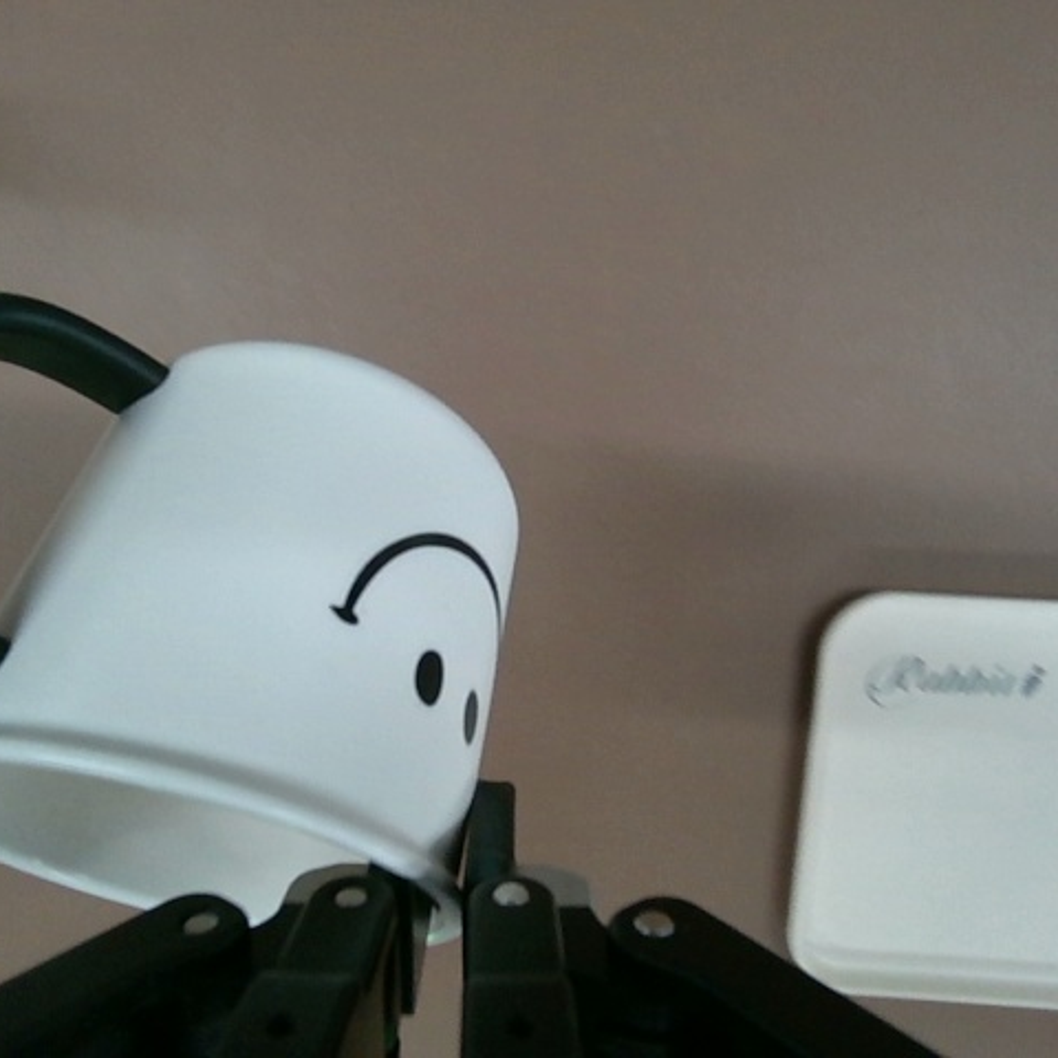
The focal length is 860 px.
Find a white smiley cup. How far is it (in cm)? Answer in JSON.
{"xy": [225, 688], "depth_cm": 11.2}
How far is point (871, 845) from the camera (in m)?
0.449
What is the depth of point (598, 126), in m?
0.403
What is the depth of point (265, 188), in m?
0.416
